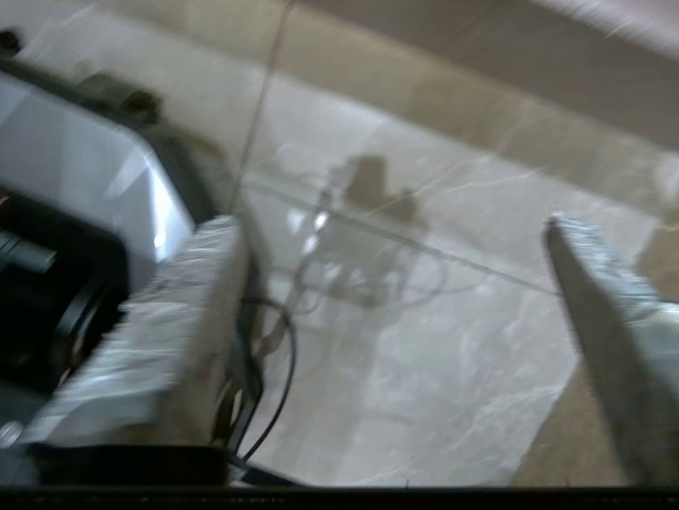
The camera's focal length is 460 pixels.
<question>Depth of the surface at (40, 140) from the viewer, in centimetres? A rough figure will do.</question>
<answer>39cm</answer>
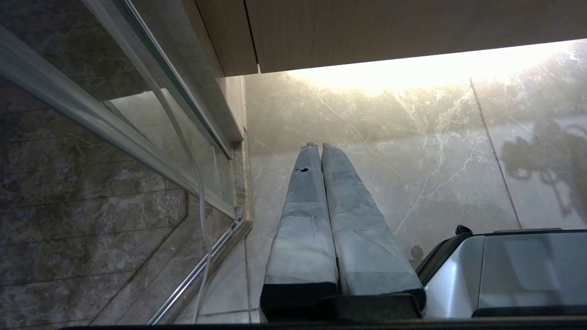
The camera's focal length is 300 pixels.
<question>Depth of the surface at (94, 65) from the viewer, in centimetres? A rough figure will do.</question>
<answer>20cm</answer>
